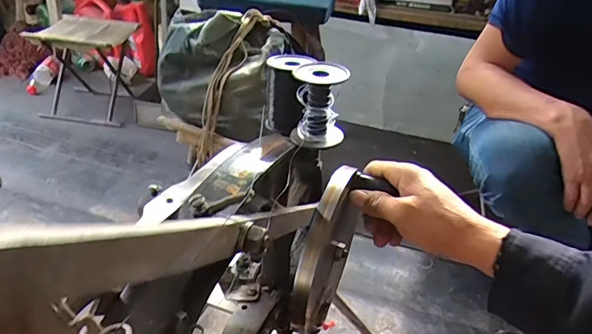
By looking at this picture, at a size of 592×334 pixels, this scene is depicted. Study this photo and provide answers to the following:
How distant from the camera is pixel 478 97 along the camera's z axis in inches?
30.30

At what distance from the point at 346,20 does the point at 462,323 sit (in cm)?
80.1

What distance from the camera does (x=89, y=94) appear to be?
59.44 inches

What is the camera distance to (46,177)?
48.36 inches

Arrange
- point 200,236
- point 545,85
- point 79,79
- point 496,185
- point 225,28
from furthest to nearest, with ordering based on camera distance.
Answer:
point 79,79 > point 225,28 > point 545,85 > point 496,185 > point 200,236

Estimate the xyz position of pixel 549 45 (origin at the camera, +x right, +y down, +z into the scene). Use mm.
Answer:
(369, -177, 657)

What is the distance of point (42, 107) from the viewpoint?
1.447 metres

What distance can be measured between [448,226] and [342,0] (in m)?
0.914

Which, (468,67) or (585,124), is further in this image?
(468,67)

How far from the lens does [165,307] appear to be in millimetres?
221

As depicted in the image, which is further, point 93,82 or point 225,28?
point 93,82

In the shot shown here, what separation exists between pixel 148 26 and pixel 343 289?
1098mm

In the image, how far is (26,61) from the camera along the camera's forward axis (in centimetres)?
155.8

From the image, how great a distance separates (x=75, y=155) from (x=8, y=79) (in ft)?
1.617

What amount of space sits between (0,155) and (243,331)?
4.000ft

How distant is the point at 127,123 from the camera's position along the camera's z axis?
138.2cm

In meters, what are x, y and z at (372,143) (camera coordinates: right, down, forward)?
(0.256, -0.079, 1.513)

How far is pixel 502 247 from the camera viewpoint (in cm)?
36.8

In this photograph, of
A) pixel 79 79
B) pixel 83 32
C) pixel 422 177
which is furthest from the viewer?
pixel 79 79

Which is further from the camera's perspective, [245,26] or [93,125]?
[93,125]

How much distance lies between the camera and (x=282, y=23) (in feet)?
3.353

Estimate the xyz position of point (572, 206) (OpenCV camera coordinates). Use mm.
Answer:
(408, 59, 668)

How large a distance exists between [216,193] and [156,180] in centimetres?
108.1
